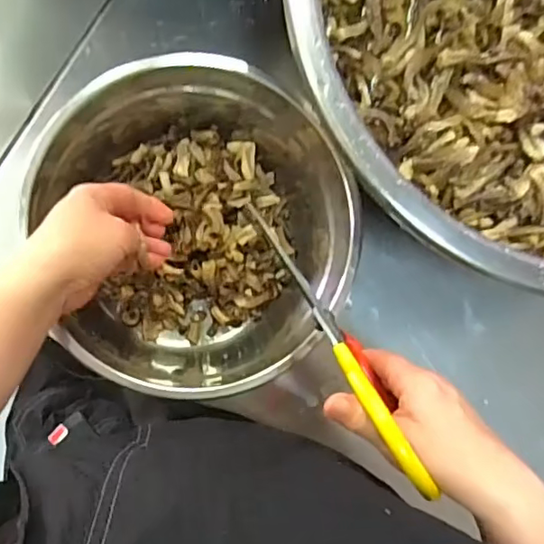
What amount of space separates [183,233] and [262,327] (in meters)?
0.113

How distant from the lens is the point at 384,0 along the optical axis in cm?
46.4

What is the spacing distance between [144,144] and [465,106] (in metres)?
0.245

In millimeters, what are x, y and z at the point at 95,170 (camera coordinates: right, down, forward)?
(-172, -93, 527)

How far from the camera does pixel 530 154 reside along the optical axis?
468 mm

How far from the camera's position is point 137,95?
18.22 inches

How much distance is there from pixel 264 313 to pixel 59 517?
1.089 ft

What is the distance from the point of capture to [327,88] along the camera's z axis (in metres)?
0.393

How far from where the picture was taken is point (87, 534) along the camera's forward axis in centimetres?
18.7

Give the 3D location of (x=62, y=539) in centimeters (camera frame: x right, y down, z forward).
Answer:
(-7.7, 9.8, 18.3)

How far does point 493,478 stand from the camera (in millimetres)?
332

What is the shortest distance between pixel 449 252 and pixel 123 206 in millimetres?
223

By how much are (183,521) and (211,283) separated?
29.6 cm

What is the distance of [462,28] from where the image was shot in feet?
1.557

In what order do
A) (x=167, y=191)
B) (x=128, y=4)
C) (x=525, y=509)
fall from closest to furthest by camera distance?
(x=525, y=509) → (x=167, y=191) → (x=128, y=4)

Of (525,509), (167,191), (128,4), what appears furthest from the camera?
(128,4)

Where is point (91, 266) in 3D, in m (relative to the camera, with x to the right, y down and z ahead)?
(-0.115, -0.003, 0.338)

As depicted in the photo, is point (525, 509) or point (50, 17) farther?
point (50, 17)

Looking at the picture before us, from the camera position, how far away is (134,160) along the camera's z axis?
0.482 meters

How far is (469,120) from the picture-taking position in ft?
1.524

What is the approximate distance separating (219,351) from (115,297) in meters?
0.106

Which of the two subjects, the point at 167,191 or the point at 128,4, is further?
the point at 128,4
